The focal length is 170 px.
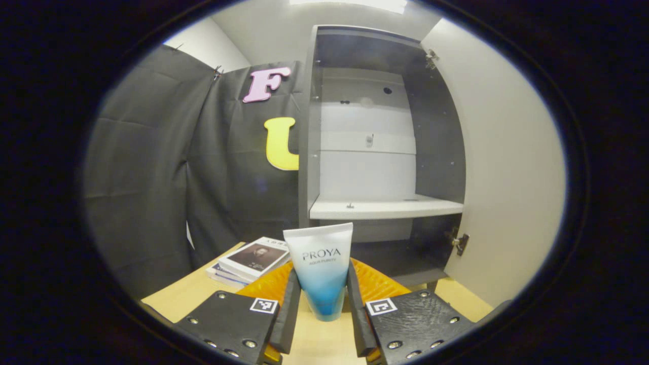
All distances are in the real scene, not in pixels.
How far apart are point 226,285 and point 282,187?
0.573m

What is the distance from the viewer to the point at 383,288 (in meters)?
0.081

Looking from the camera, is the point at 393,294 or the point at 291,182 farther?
the point at 291,182

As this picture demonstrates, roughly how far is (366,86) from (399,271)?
2.518 feet

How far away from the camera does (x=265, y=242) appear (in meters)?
0.602

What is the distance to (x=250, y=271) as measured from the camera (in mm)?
362

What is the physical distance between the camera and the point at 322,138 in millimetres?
561

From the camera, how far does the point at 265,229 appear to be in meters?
0.796

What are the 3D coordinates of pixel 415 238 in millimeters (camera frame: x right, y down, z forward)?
(336, 222, 492)

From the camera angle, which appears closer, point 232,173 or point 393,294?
point 393,294

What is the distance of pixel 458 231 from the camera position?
0.896 feet

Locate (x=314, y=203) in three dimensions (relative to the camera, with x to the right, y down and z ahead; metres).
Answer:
(-0.020, 0.048, 0.373)

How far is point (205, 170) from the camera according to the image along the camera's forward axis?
750 mm

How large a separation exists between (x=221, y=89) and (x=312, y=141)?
1023 mm

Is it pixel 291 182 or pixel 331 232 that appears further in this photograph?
pixel 291 182

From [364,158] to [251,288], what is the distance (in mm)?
547

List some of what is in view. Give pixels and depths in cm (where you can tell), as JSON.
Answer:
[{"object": "cabinet door", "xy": [507, 167]}, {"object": "tube", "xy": [321, 268], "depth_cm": 10.9}, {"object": "tabletop", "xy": [187, 294]}]

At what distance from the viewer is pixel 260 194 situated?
30.91 inches
